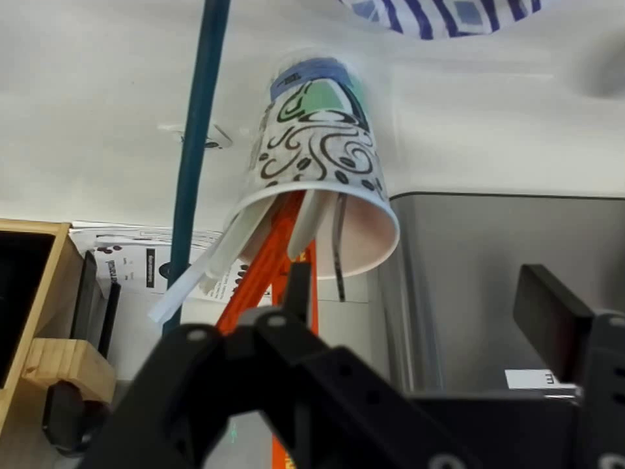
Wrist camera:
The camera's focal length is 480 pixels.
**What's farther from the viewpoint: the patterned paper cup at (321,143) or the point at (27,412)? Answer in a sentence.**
Out of the patterned paper cup at (321,143) and the point at (27,412), the one further from the camera is the point at (27,412).

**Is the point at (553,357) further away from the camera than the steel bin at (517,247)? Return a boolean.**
false

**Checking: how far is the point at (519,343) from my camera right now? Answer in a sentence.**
From the viewpoint of this photo, the point at (519,343) is 320 millimeters away.

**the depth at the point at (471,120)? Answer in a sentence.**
The point at (471,120) appears at a camera distance of 322 millimeters.

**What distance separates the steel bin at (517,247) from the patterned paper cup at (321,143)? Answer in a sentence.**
Taking depth into account, the steel bin at (517,247) and the patterned paper cup at (321,143) are 211 millimeters apart.

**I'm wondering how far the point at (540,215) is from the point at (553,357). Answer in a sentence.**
The actual distance between the point at (553,357) and the point at (540,215) is close to 274 millimeters.

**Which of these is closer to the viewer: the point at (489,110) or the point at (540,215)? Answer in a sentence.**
Depth-wise, of the point at (489,110) and the point at (540,215), the nearer is the point at (489,110).

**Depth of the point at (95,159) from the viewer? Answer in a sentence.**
From the lens, the point at (95,159) is about 360 millimeters away.

